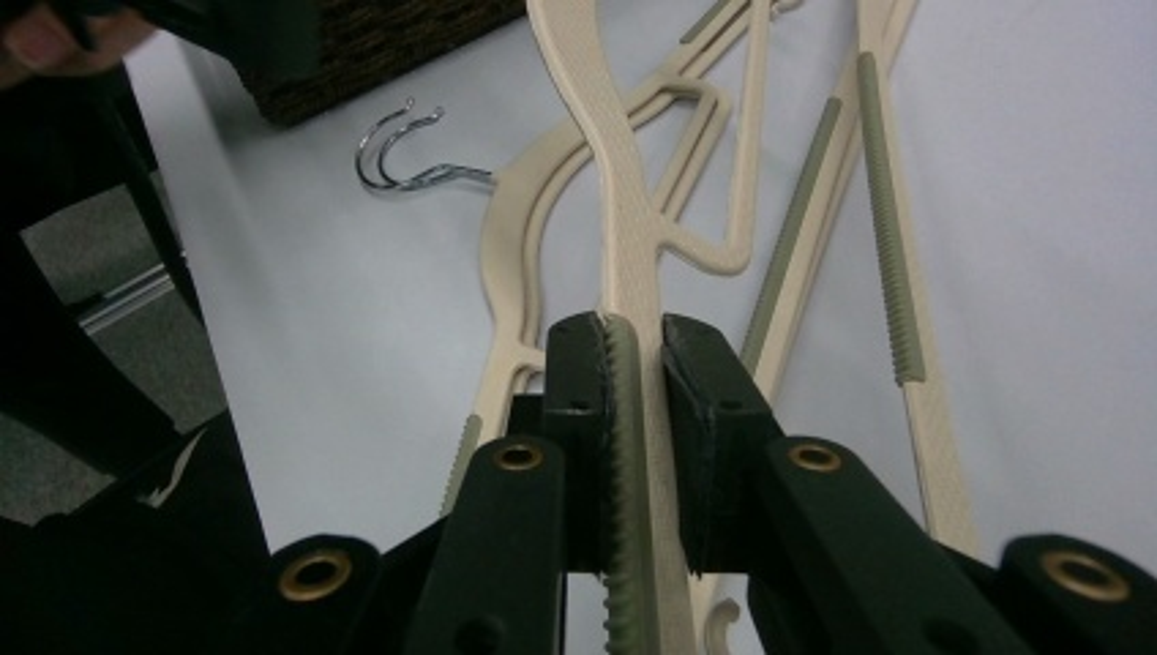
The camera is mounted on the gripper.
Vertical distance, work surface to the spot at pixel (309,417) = 0.000m
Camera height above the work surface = 0.176m
